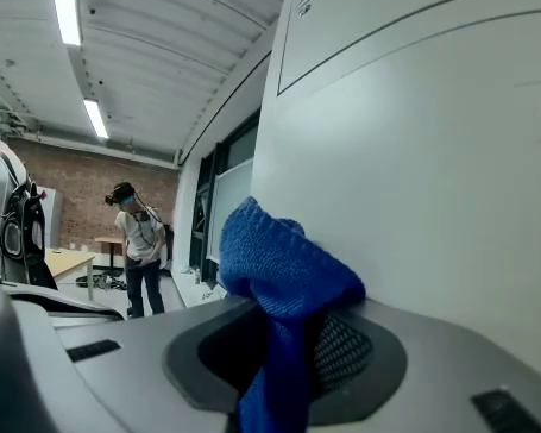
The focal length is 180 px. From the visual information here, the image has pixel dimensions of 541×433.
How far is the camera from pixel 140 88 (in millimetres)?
1792

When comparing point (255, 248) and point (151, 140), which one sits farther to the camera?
point (151, 140)

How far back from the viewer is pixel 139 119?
2509 millimetres

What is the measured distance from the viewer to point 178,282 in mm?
2966

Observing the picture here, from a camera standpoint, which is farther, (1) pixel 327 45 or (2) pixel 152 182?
(2) pixel 152 182

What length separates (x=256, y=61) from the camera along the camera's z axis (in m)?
1.284

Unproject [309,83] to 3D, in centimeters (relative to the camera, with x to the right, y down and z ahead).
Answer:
(3.2, -11.3, 12.9)

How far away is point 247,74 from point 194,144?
1.956 metres

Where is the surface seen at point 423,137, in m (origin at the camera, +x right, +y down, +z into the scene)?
(0.070, -0.036, 0.061)

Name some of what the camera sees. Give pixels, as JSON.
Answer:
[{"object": "brick wall", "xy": [83, 201]}]

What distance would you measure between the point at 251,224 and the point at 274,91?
173 mm

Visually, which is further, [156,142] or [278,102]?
[156,142]

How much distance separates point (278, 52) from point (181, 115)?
3.057 meters

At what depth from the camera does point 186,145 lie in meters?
3.476

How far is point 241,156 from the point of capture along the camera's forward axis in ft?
7.460

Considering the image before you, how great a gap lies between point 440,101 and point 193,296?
2.730 meters

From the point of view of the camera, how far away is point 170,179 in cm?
399.1

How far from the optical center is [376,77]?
0.080 m
